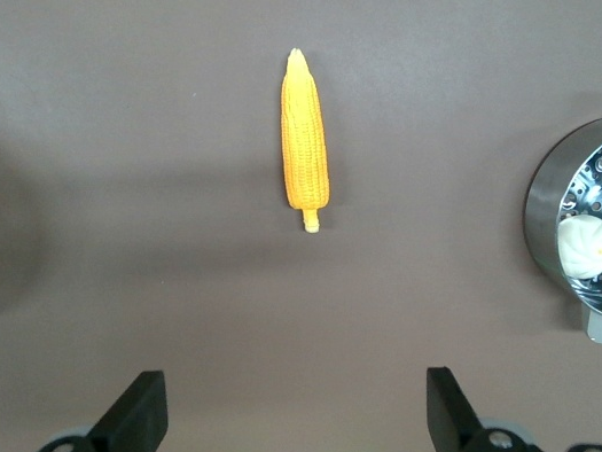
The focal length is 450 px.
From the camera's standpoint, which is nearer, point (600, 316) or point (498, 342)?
point (600, 316)

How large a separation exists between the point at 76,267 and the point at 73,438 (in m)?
0.526

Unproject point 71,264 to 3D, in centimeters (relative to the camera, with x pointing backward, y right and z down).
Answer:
(-58.2, -29.2, 4.9)

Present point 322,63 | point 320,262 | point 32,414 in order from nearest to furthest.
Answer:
1. point 322,63
2. point 320,262
3. point 32,414

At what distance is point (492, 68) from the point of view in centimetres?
49.9

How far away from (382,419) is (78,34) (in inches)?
24.48

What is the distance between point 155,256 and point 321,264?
0.211 metres

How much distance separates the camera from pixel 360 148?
530 millimetres

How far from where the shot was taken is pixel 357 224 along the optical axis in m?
0.554

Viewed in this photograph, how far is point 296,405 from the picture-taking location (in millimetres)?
621

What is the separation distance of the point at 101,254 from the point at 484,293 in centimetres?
49.6

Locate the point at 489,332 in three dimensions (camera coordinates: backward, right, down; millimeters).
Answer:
(-583, 252, 142)

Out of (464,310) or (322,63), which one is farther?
(464,310)

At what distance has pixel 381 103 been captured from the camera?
20.32 inches

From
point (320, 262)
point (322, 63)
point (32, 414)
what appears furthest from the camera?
point (32, 414)

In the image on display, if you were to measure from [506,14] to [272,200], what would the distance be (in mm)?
348

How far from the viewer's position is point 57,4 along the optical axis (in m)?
0.504

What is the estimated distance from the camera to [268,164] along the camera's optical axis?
540mm

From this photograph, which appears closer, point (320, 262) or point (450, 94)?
point (450, 94)

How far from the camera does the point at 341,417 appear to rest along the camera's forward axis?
2.044 ft

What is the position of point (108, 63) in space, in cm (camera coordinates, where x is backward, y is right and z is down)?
(-51.8, -22.2, -18.8)

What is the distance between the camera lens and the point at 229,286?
22.89 inches

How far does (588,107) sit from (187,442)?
0.689 meters
